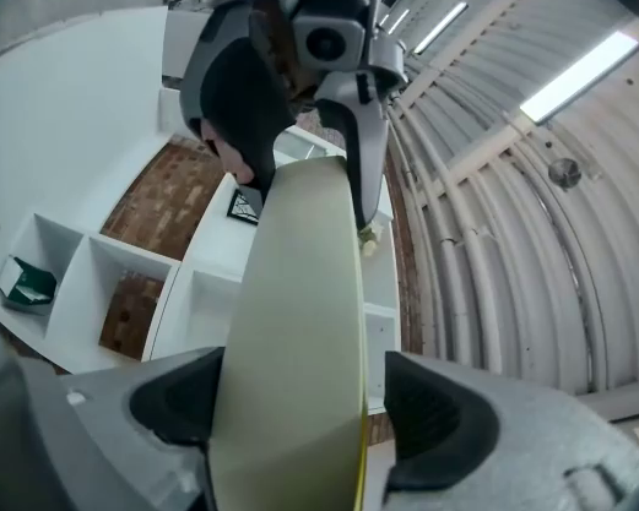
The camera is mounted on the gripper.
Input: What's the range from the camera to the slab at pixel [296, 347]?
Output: About 6.6 cm from the camera.
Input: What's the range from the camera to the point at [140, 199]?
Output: About 59.2 cm from the camera.
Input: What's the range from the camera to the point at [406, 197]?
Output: About 166.0 cm from the camera.
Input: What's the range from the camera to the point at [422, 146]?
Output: About 160.1 cm from the camera.
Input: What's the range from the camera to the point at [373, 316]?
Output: About 62.7 cm from the camera.
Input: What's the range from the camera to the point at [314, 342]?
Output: About 6.7 cm from the camera.
